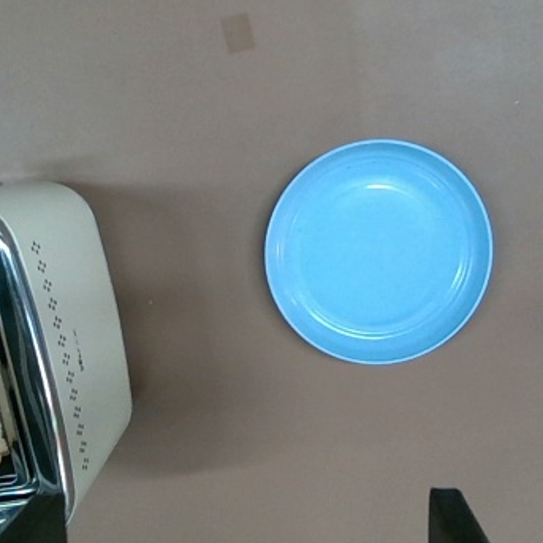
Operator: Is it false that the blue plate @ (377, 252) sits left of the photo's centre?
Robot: Yes
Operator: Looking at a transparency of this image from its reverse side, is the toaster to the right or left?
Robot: Right
